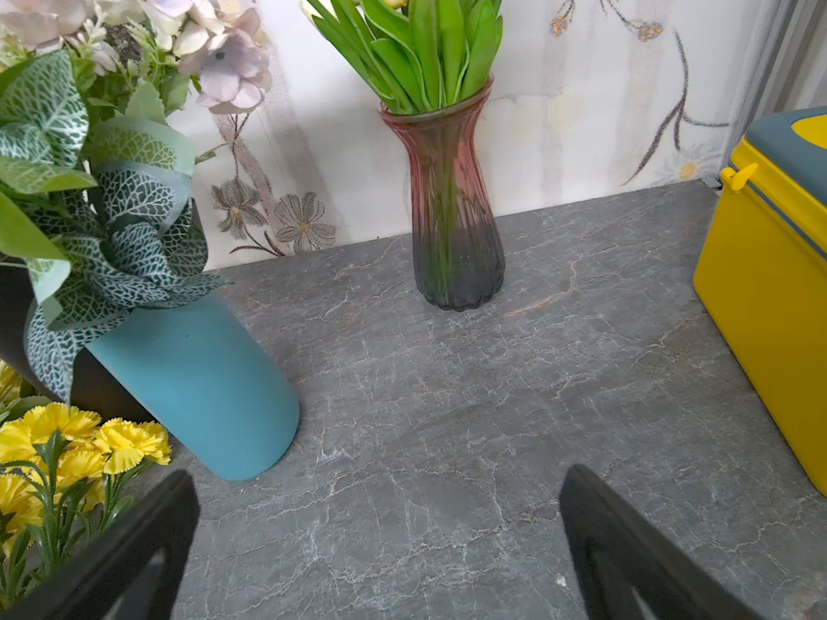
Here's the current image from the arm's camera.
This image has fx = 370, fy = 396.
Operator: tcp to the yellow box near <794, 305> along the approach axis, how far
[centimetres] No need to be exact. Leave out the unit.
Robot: 15
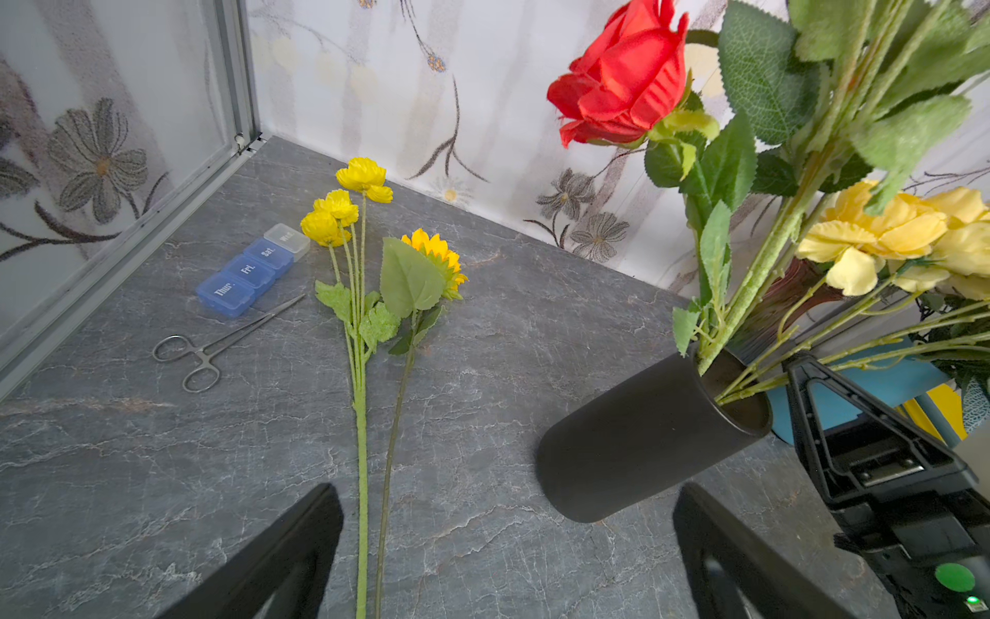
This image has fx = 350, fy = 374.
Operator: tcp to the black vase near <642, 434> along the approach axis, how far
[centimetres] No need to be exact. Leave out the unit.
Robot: 13
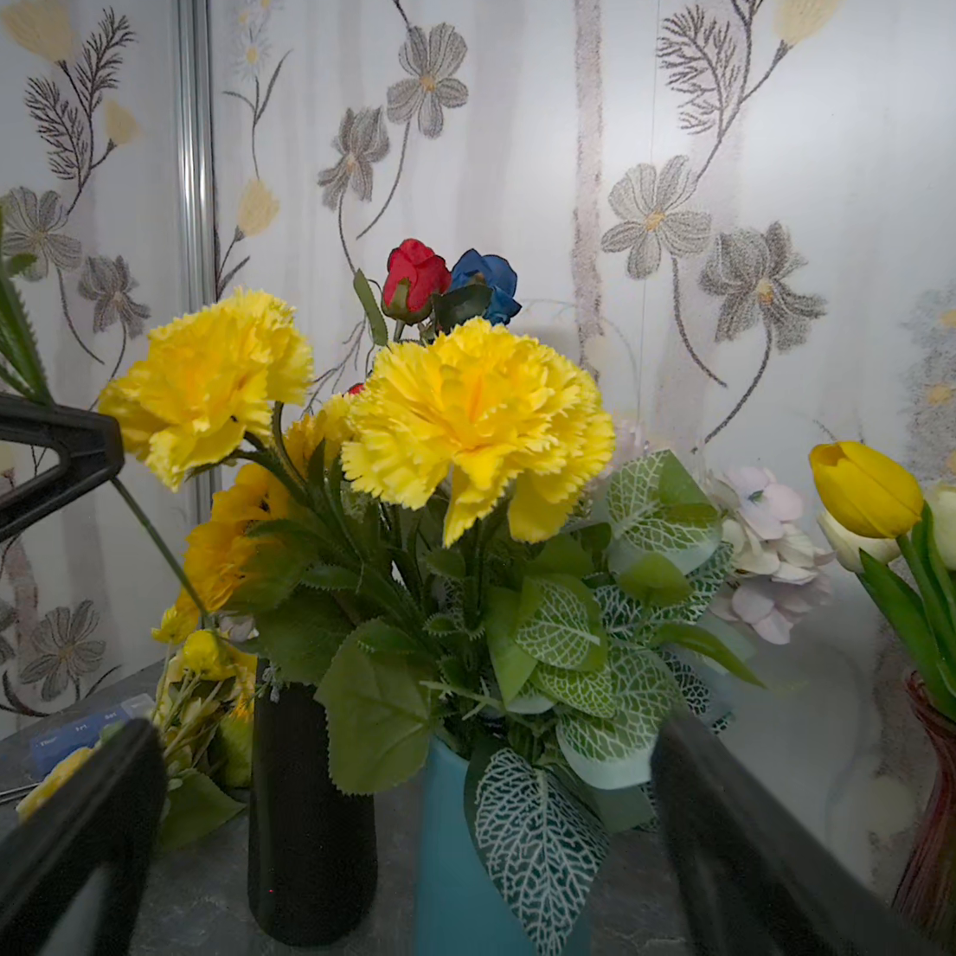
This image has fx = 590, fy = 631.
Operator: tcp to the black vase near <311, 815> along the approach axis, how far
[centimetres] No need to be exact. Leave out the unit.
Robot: 18
